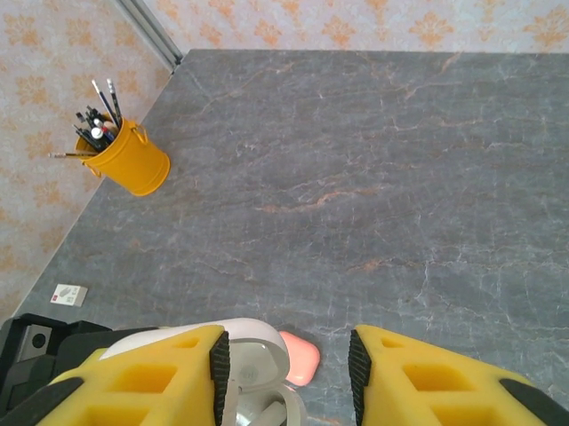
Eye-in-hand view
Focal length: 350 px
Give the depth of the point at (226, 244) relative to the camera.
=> 49.6 cm
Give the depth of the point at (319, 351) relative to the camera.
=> 38.4 cm
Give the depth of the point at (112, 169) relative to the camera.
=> 53.9 cm
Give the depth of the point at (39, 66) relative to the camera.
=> 60.5 cm
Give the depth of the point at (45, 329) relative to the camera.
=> 15.5 cm
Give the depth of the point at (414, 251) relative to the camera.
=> 39.6 cm
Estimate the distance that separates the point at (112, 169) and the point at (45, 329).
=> 43.3 cm
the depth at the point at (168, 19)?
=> 71.8 cm
